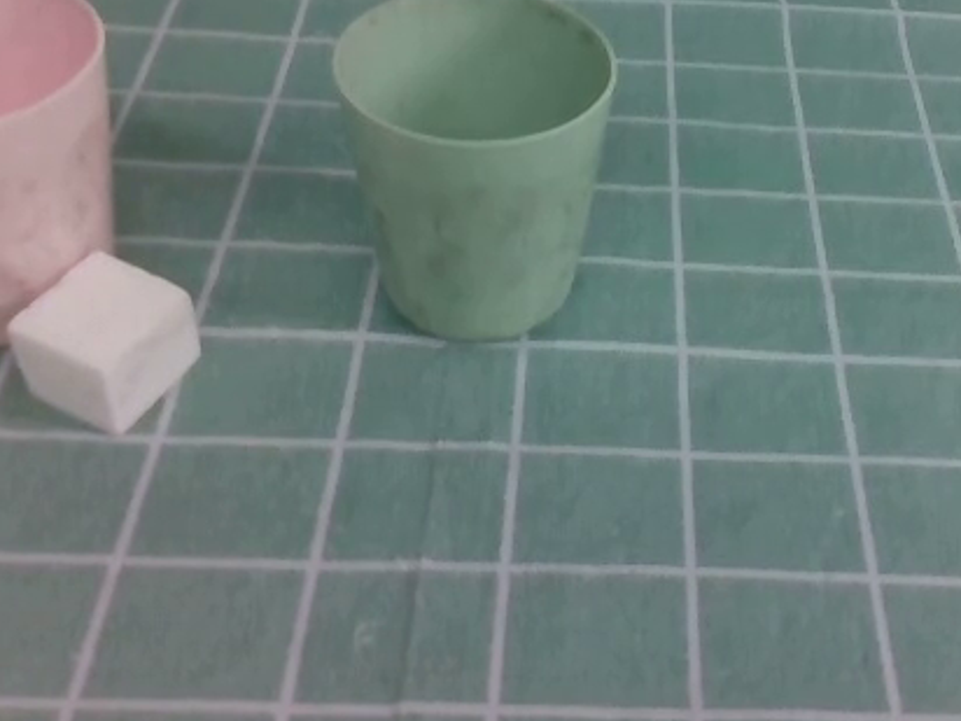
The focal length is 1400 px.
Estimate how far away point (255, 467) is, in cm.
39.2
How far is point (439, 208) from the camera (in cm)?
38.5
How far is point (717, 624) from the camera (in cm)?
36.7
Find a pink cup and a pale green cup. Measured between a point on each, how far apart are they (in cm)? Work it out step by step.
Pink cup: pixel (15, 159), depth ≈ 36.8 cm
Pale green cup: pixel (477, 152), depth ≈ 36.7 cm
Offset in the image plane ≈ 11.9 cm
Depth offset = 36.8 − 36.7 = 0.1 cm
Total distance = √(offset in the image plane² + depth offset²) = √(11.9² + 0.1²) = 11.9 cm
